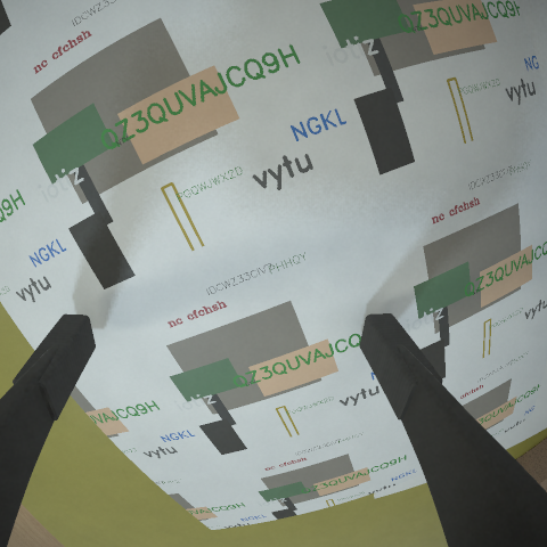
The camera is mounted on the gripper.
**How should I move, left or right, to get my gripper in line with the point at 345,507?**
right

**Estimate the straight-line distance from the gripper tips to the sheet of paper at 253,219. Measure in m. Roughly is fine. Digits only.**
0.04

**Describe the move, relative to the hand, that would put the fingertips at the point at 320,452. Measure in m. Roughly is fine. Digits only. Positive means right and up and forward.**
0.04, -0.07, 0.01

